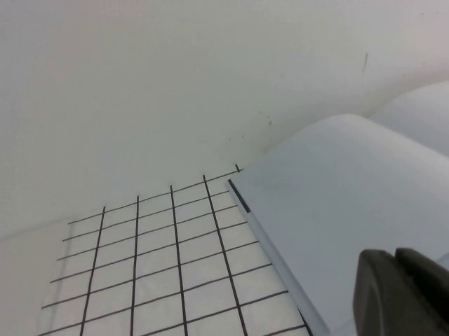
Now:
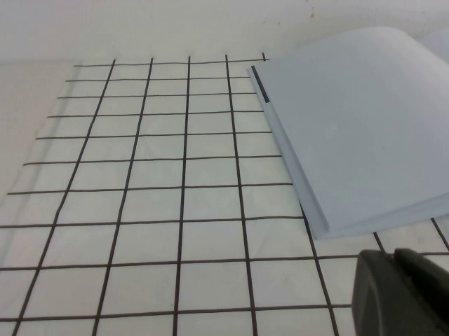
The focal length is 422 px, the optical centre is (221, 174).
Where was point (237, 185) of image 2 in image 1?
[236, 306]
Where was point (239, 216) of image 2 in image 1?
out of view
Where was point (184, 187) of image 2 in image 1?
[186, 322]
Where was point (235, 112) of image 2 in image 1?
[221, 229]
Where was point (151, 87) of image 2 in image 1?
[141, 225]
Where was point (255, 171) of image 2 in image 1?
[250, 287]
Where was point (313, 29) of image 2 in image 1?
[274, 132]
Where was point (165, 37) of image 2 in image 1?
[145, 175]
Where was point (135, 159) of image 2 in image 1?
[135, 304]
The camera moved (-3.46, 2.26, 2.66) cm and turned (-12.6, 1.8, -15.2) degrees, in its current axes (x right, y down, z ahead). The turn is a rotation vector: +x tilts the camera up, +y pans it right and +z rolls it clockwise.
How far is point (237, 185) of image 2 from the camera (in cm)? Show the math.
In image 1: (236, 306)
Lens distortion: small
Corrected for the turn = (236, 306) rotated by (12.6, -1.8, 15.2) degrees = (201, 208)
Parallax in x = 201 - 237 = -36 px
Pixels from centre = 201 - 221 = -20 px
Depth = (focal length * move right - pixels from centre * move ahead) / parallax = (422 * (-3.46) - (-20) * 2.66) / (-36) = (-1460.12 - (-53.2)) / (-36) = -1406.92 / (-36) = 39.1 cm
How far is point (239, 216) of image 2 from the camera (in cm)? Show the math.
In image 1: out of view, so can't triangulate
Depth by eye ~ 35.1 cm
